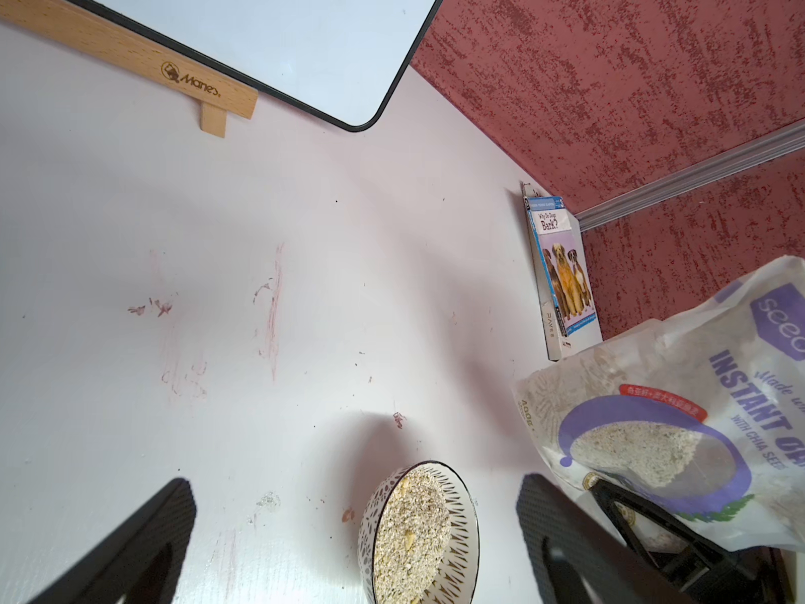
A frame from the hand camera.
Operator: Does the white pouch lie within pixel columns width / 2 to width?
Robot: yes
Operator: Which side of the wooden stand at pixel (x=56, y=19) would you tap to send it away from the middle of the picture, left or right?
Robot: right
